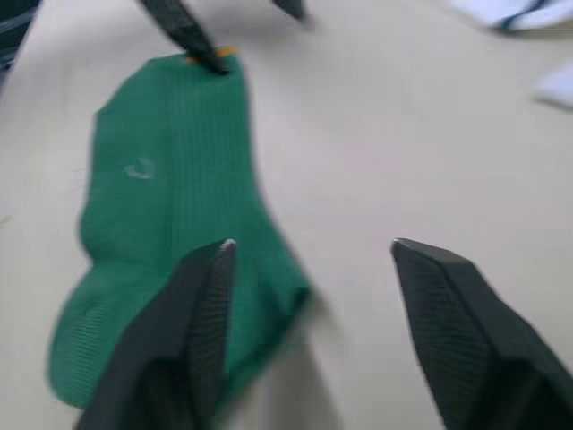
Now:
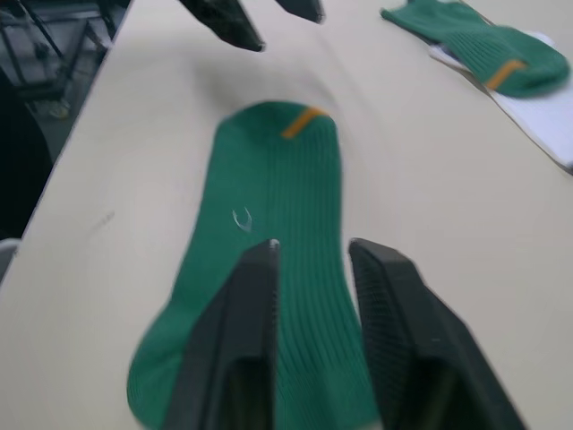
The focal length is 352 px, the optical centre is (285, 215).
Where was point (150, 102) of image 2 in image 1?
[54, 96]
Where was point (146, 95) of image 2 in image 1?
[50, 90]
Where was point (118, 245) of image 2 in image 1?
[14, 246]
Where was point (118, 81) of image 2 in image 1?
[24, 85]
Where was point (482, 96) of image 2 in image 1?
out of view
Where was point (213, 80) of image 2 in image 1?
[117, 55]
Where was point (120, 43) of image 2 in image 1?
[27, 47]
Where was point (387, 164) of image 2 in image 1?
[297, 86]
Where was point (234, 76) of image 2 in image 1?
[138, 45]
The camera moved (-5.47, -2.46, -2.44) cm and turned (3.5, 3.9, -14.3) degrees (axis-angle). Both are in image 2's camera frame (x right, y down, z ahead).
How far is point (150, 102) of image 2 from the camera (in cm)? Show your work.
In image 1: (54, 96)
Lens distortion: small
Corrected for the turn = (54, 96) rotated by (-3.5, -3.9, 14.3) degrees = (60, 58)
Disparity in x = 60 - 150 = -90 px
Pixels from centre = 60 - 285 = -225 px
Depth = (focal length * move right - pixels from centre * move ahead) / disparity = (352 * (-5.47) - (-225) * (-2.44)) / (-90) = (-1925.44 - 549) / (-90) = -2474.44 / (-90) = 27.5 cm
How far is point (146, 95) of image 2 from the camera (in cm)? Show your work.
In image 1: (50, 90)
Lens distortion: small
Corrected for the turn = (50, 90) rotated by (-3.5, -3.9, 14.3) degrees = (58, 51)
Disparity in x = 58 - 146 = -88 px
Pixels from centre = 58 - 285 = -227 px
Depth = (focal length * move right - pixels from centre * move ahead) / disparity = (352 * (-5.47) - (-227) * (-2.44)) / (-88) = (-1925.44 - 553.88) / (-88) = -2479.32 / (-88) = 28.2 cm
